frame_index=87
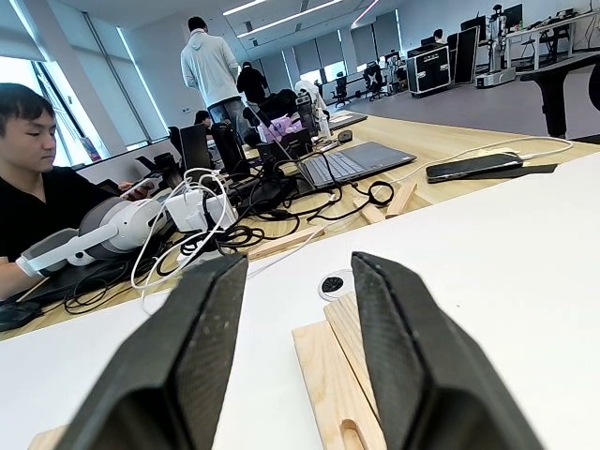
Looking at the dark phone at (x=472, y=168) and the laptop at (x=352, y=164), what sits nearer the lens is the dark phone.
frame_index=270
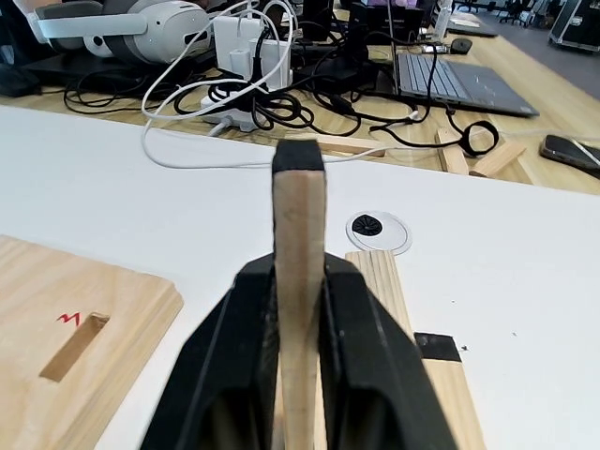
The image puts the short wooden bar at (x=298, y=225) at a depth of 3 in.
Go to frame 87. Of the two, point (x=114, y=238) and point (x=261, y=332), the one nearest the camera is point (x=261, y=332).
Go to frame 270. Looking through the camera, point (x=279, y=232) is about 3 in away.
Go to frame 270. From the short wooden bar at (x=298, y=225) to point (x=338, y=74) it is 22 in.
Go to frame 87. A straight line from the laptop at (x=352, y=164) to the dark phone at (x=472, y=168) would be 12 in long.
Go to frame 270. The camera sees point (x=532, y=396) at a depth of 6 in.
